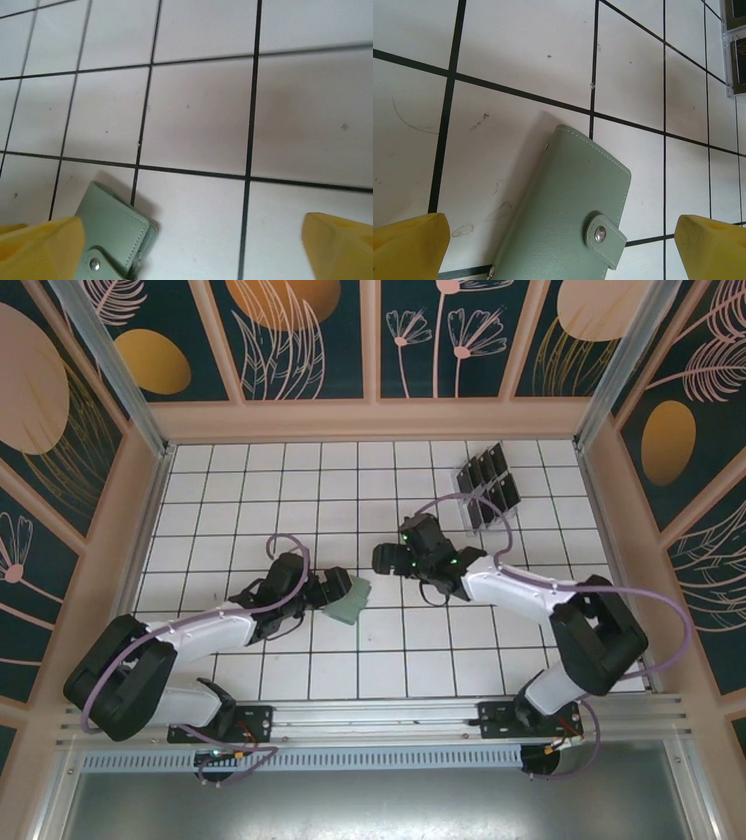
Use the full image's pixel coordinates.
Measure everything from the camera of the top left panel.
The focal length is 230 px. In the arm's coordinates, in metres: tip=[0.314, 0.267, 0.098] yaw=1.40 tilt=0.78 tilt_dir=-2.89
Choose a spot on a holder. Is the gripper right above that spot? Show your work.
Holder: at (113, 233)
Going straight down, the gripper lands at: (235, 212)
Gap right in the picture ≈ -0.098 m
Gap up in the picture ≈ -0.017 m
Picture right, in the arm's axes = (cos(yaw), sin(yaw)) = (cos(1.40), sin(1.40)) = (0.170, 0.985)
Picture up, in the arm's axes = (-sin(yaw), cos(yaw)) = (-0.985, 0.170)
Move = gap right × picture right + gap up × picture up = -0.098 × (0.170, 0.985) + (-0.017) × (-0.985, 0.170) = (0.000, -0.099) m
Goal = tip + move = (0.314, 0.267) + (0.000, -0.099) = (0.314, 0.168) m
Distance to move = √(0.000² + (-0.099)²) = 0.099 m
Lined up (within 0.02 m)? 0.099 ≥ 0.02, so no
